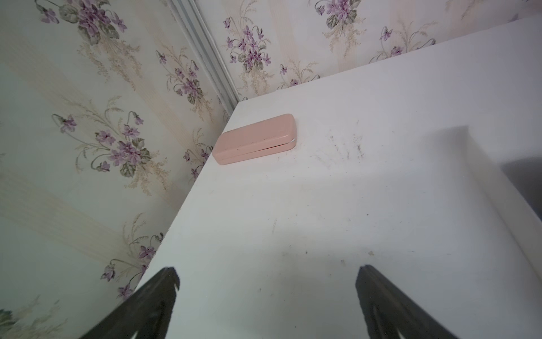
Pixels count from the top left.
1. is the camera less than 10 cm away from point (229,302)
no
2. For point (242,129) and point (81,224), which is farther from the camera?
point (242,129)
3. In terms of distance from the camera, does point (212,230) exceed point (330,198)?
yes
4. Estimate the distance between the camera and point (181,240). Give it in centimetres. Digits only.
28.4
5. How far away does point (417,113) sit from the point where this was shot, in centimetres? Digits only.
27.2
